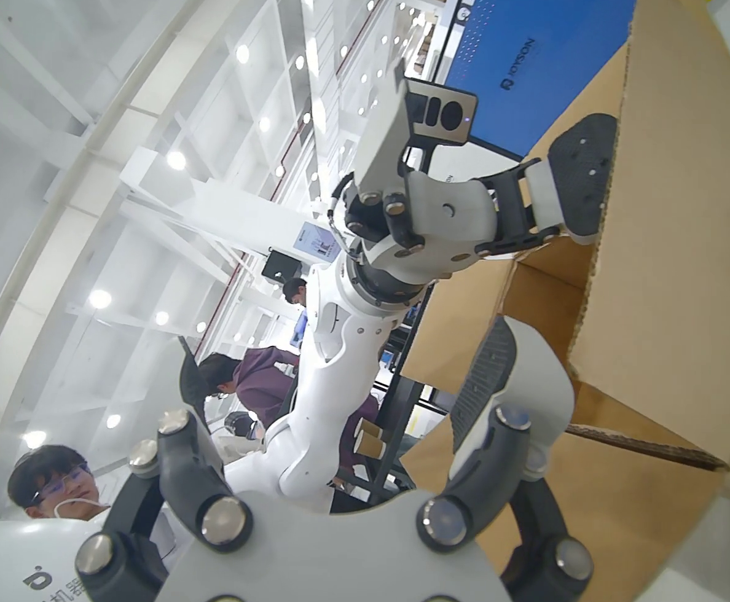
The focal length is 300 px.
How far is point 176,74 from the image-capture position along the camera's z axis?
2.773 metres

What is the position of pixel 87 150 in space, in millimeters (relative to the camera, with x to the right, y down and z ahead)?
(-2711, -1467, 2608)

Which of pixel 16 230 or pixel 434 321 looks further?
pixel 16 230

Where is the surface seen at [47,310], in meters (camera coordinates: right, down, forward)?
(-3.054, 0.096, 2.525)

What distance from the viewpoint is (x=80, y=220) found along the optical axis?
2632mm

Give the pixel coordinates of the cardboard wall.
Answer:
(670, 239)

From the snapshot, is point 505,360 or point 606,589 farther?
point 606,589

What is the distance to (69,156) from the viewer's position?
2.552 m

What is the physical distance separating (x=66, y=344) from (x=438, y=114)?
4.467 m

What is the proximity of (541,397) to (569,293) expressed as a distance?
46.9cm

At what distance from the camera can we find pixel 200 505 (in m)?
0.058

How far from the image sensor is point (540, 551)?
0.068 m

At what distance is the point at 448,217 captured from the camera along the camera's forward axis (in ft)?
0.532

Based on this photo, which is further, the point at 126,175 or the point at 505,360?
the point at 126,175

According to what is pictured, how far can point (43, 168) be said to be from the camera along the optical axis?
2.538 m

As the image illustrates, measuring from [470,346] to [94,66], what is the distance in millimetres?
4115

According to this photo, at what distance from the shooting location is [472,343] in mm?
435

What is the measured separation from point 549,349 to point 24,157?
4.162m
